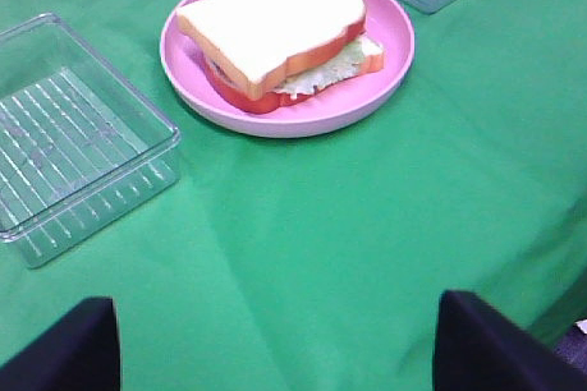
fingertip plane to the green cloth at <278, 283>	25.4 cm.
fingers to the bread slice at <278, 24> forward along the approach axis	40.2 cm.
